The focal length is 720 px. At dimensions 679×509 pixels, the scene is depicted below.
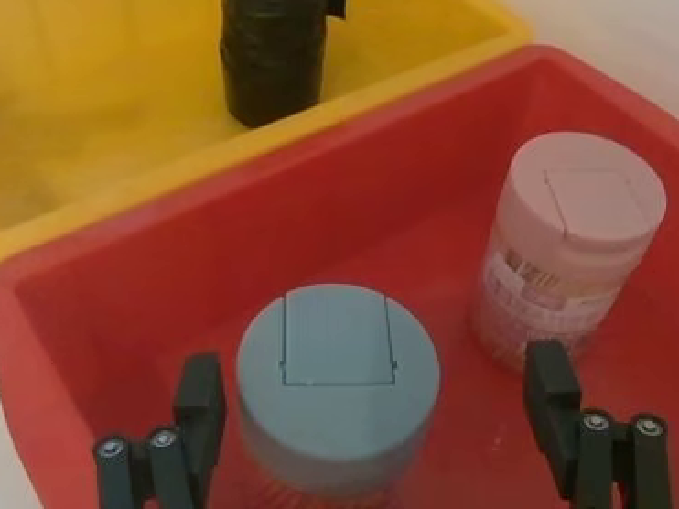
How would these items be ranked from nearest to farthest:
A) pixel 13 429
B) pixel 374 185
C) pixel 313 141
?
1. pixel 13 429
2. pixel 313 141
3. pixel 374 185

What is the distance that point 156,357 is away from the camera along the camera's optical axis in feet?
0.848

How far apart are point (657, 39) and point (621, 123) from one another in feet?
0.256

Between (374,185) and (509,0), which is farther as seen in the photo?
(509,0)

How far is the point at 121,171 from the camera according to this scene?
324mm

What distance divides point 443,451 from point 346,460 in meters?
0.099

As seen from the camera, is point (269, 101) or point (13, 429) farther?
point (269, 101)

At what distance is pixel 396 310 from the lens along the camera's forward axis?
0.180 metres

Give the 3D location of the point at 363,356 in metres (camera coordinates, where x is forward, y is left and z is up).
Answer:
(0.172, -0.006, -0.024)

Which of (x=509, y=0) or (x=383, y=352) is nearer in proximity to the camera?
(x=383, y=352)

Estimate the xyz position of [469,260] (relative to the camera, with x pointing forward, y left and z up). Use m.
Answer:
(0.297, -0.054, -0.002)

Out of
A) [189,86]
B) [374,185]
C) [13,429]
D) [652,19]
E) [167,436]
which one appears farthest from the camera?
[189,86]

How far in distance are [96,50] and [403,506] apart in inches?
10.22

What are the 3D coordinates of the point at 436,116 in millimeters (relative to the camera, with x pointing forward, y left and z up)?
(266, -36, 52)

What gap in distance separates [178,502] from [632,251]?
0.481 feet

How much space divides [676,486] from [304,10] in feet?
0.746

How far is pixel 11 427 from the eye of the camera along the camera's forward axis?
0.574ft

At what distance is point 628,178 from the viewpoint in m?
0.221

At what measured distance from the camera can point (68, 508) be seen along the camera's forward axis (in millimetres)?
163

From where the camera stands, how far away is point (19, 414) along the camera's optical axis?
0.579ft

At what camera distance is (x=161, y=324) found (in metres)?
0.248

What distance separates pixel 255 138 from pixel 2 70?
16.9cm

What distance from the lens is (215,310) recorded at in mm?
262
